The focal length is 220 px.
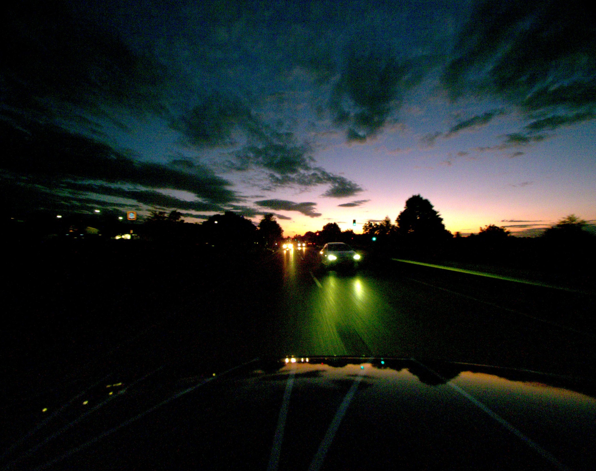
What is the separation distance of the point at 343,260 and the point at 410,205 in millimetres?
40809

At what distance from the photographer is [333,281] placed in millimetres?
9058

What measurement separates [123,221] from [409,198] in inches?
3497

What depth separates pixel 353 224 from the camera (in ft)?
164

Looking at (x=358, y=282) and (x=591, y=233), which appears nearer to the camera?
(x=358, y=282)

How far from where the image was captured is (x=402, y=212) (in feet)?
156

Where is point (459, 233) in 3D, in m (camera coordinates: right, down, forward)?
(18.09, -0.20, 25.01)

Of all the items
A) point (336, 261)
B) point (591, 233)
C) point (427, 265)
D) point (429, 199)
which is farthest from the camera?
point (591, 233)

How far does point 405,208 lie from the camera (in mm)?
49855

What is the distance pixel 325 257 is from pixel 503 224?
96495mm

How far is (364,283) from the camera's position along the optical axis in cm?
854

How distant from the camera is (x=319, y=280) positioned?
9.31 metres

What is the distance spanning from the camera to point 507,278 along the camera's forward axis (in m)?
5.19

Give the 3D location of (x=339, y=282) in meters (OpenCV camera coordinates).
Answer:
(1.70, 1.87, 8.85)

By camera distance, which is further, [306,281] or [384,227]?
[384,227]

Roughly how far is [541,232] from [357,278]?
86.3 meters

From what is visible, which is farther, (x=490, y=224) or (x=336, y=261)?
(x=490, y=224)

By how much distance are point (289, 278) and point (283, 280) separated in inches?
21.0

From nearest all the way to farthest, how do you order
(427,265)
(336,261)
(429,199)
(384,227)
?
(427,265) → (336,261) → (429,199) → (384,227)

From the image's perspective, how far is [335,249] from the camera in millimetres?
15804

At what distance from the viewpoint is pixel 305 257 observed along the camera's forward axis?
2253 cm

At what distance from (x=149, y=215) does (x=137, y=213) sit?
752 centimetres

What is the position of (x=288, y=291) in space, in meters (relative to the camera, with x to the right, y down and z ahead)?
(-0.30, 1.89, 7.45)
